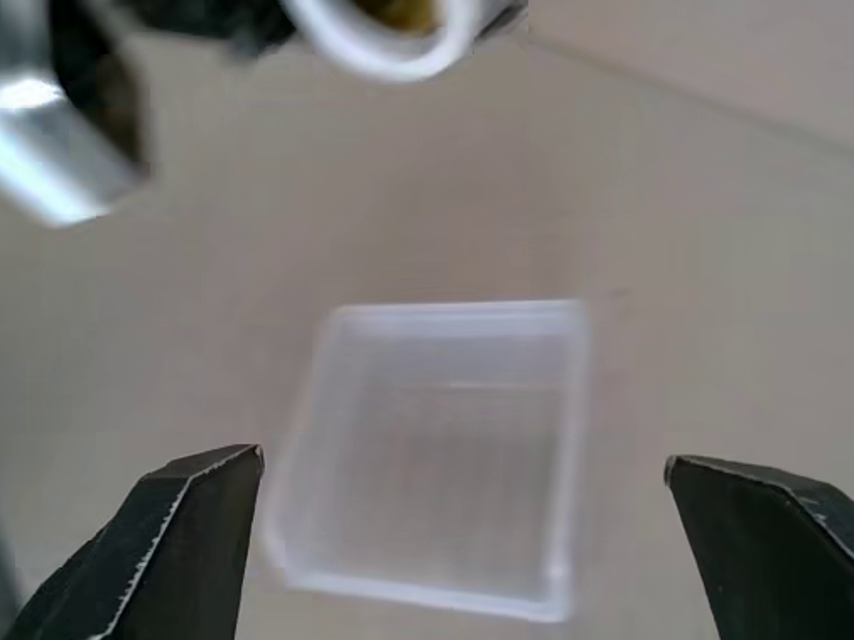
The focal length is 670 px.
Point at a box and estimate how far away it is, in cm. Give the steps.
Location: (437, 458)
Opposite edges: (285, 439), (579, 463)
Size in the image = √((579 − 285)² + (463 − 439)²) = 295 px
True size ≈ 13.4 cm
Distance from the camera = focal length × true size ÷ size in the image = 670 × 13.4 ÷ 295 = 30.4 cm
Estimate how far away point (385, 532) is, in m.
0.277
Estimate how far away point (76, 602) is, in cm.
6.1
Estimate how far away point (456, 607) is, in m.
0.252
